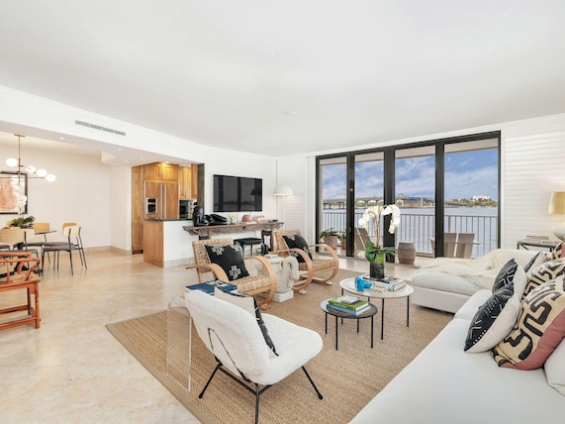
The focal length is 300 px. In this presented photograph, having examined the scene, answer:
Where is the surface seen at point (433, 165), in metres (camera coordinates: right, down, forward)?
(2.86, -0.87, 5.80)

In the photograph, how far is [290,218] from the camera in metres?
7.94

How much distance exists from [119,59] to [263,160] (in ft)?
17.5

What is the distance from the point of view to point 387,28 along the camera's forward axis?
2.35 metres

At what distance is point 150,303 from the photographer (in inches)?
149

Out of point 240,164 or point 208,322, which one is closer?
point 208,322

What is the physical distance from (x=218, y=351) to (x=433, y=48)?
2915 millimetres

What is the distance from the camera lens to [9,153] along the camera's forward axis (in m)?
6.66

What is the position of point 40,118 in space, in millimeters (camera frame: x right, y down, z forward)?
(-3094, -1192, 3840)

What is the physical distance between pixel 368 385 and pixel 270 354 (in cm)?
83

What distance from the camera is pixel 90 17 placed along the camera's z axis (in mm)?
2200

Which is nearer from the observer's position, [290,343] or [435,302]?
[290,343]

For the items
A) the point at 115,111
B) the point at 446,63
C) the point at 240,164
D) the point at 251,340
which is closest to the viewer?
the point at 251,340

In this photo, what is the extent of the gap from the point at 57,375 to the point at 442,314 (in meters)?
3.62

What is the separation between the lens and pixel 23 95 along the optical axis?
3.63m

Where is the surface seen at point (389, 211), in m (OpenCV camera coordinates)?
(1.15, 0.00, 3.30)

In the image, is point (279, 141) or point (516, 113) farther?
point (279, 141)

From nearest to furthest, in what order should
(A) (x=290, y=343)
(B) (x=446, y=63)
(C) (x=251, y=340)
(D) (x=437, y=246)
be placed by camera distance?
(C) (x=251, y=340) → (A) (x=290, y=343) → (B) (x=446, y=63) → (D) (x=437, y=246)

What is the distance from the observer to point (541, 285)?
167cm

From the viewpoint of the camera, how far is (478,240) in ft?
19.7

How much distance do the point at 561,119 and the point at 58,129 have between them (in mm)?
7080

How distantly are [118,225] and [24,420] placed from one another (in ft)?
22.3

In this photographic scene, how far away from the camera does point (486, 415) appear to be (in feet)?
3.81
